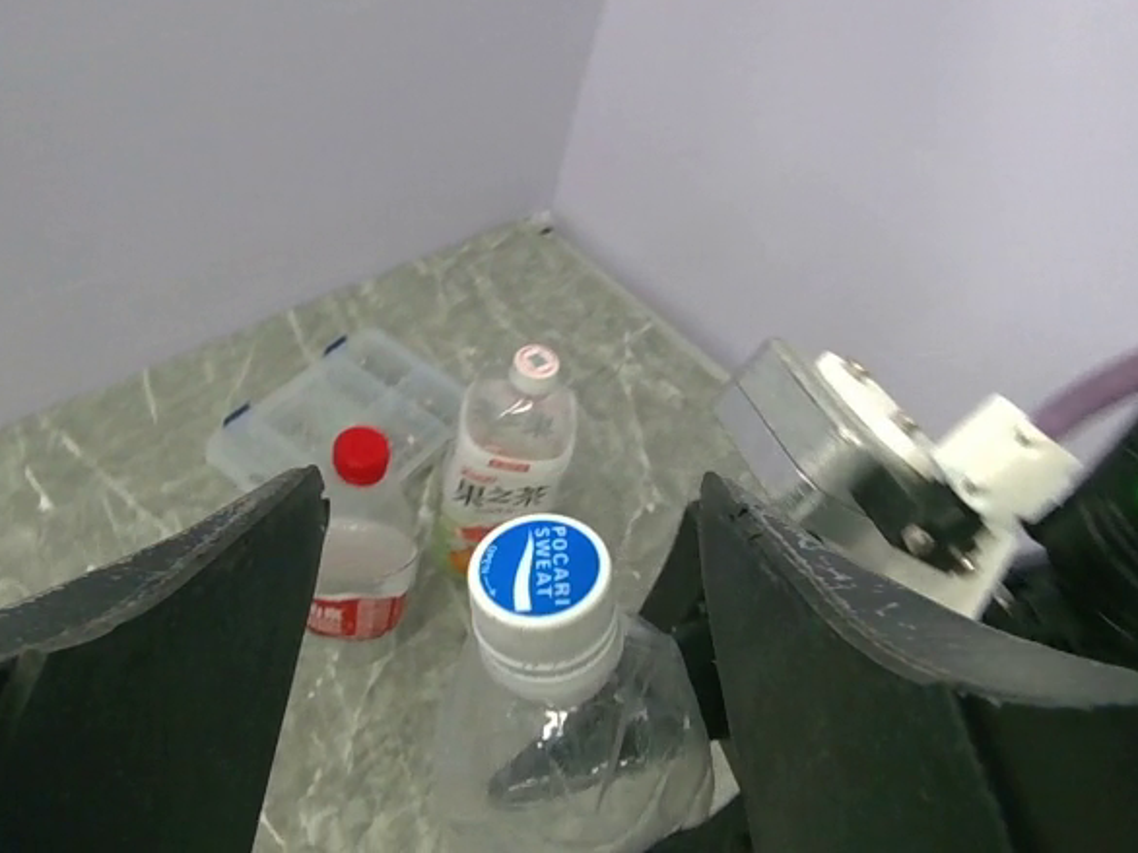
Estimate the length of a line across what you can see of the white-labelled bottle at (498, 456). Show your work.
Actual size ~ 7.7 cm
Edges: (455, 447), (565, 471)
Apparent size = sqrt((565 - 455)**2 + (471 - 447)**2) = 113 px
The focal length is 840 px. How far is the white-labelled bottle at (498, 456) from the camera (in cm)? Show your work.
Distance = focal length * actual size / apparent size = 840 * 7.7 / 113 = 57.2 cm
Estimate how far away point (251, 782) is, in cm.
11.2
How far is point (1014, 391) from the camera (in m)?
0.748
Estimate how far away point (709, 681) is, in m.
0.232
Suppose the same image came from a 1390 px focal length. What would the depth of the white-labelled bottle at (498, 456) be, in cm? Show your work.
Distance = focal length * actual size / apparent size = 1390 * 7.7 / 113 = 94.7 cm
